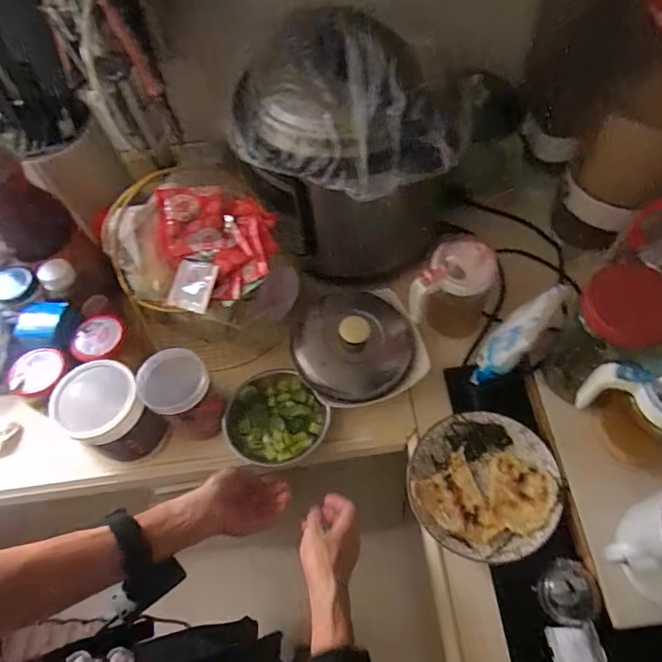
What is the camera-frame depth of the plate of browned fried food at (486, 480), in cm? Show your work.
Edges: (407, 488), (564, 488)
True span across the line of sight ≈ 19.3 cm
Span in the image = 564 - 407 = 157 px
Focal length ≈ 470 px
Distance from the camera = focal length × true span / span in the image = 470 × 19.3 / 157 = 57.8 cm
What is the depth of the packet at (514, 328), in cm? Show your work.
Edges: (565, 285), (472, 382)
True span across the line of sight ≈ 17.5 cm
Span in the image = √((565 - 472)² + (382 - 285)²) = 134 px
Distance from the camera = focal length × true span / span in the image = 470 × 17.5 / 134 = 61.4 cm
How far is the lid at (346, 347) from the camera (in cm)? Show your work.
Edges: (290, 345), (417, 345)
True span across the line of sight ≈ 17.2 cm
Span in the image = 417 - 290 = 127 px
Distance from the camera = focal length × true span / span in the image = 470 × 17.2 / 127 = 63.7 cm
